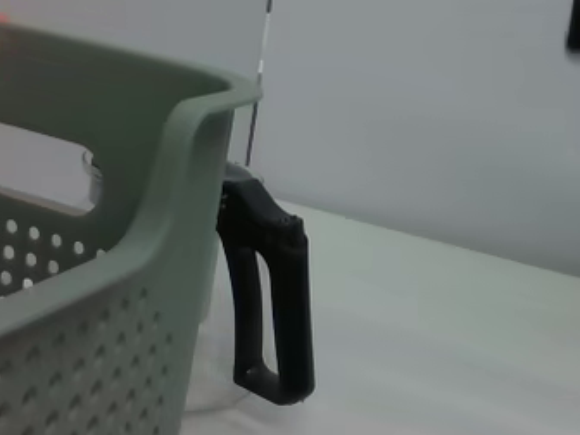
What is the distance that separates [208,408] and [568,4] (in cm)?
47.4

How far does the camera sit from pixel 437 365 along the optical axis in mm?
625

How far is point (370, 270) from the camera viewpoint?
0.779m

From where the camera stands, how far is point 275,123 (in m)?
0.926

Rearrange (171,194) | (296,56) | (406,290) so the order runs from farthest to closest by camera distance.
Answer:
(296,56) > (406,290) > (171,194)

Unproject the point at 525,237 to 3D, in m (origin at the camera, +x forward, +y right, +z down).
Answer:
(0.878, 0.198, 0.017)

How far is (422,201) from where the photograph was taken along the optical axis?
0.900 metres

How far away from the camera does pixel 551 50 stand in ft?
2.743

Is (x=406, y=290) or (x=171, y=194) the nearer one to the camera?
(x=171, y=194)

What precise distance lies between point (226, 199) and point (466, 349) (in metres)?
0.233

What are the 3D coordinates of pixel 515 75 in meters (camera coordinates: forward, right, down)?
(0.849, 0.183, -0.116)

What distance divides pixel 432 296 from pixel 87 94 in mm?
426

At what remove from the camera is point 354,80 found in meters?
0.892

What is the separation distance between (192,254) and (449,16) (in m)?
0.593

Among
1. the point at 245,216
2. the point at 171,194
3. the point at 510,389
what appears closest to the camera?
the point at 171,194

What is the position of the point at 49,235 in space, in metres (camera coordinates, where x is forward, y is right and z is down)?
(0.386, -0.087, 0.006)

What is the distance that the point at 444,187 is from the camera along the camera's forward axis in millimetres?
891

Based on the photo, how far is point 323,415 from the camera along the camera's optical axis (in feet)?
1.774

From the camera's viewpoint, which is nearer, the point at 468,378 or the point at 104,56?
the point at 104,56

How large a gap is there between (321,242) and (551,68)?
0.764 ft

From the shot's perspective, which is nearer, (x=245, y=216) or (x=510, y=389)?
(x=245, y=216)

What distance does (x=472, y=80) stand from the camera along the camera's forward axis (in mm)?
861

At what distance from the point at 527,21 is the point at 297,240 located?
1.409ft
